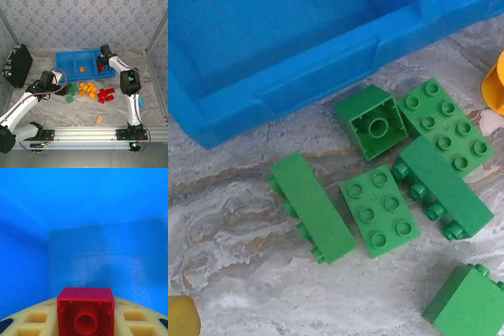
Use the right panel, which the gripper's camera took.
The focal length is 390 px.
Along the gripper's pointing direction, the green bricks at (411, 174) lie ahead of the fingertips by 14 centimetres.
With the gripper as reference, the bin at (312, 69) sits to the left.
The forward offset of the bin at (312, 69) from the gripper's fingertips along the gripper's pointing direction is 14 centimetres.
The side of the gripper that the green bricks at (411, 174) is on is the right.
